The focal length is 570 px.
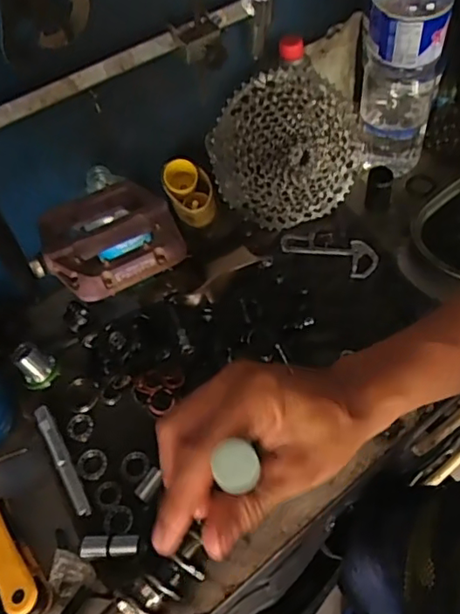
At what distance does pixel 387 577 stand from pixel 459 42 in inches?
28.32

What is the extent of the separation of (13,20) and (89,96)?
10.3 centimetres

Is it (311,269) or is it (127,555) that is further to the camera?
(311,269)

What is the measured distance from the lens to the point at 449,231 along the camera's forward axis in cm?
71.2

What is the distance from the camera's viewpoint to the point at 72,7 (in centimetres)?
53.0

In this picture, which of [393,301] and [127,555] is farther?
[393,301]

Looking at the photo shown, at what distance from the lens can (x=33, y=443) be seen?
2.105 feet

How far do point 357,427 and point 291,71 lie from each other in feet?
1.682

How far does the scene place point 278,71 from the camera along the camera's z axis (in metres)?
0.685

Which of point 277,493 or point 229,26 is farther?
point 229,26

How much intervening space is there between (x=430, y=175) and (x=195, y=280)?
0.370 m

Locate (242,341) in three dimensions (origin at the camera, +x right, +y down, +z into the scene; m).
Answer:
(0.015, 0.039, 0.663)

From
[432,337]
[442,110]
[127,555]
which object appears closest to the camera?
[432,337]

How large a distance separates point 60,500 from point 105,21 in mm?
555

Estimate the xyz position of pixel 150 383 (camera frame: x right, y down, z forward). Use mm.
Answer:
(-87, 85, 643)

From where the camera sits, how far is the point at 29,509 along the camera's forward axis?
59.6 cm

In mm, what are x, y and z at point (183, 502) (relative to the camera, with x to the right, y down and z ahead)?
(-22, 95, 281)

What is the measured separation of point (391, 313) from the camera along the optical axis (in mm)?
667

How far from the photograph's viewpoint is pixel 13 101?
53.4cm

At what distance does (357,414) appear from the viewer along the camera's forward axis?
0.327m

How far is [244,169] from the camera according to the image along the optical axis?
70.9 centimetres

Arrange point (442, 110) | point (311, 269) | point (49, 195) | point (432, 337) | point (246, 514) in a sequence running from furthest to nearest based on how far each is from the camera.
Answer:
point (442, 110) > point (311, 269) > point (49, 195) > point (432, 337) > point (246, 514)

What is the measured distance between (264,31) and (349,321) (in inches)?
14.06
